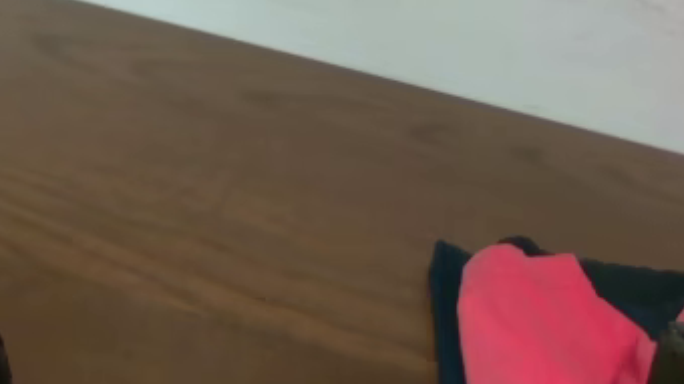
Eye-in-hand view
direct distance pixel (475, 262)–pixel (367, 228) (cm) = 8
Euclidean distance pixel (463, 145) to pixel (75, 113) (cm) = 29
pixel (493, 320) distance from pixel (69, 109) (cm) = 32
pixel (475, 262) z-depth (cm) = 36
foreground pick, pixel (493, 320) vs pixel (75, 113) = pixel (493, 320)
pixel (387, 25) distance to camera (cm) = 56
less depth (pixel (367, 228) vs pixel (463, 145)) = pixel (367, 228)
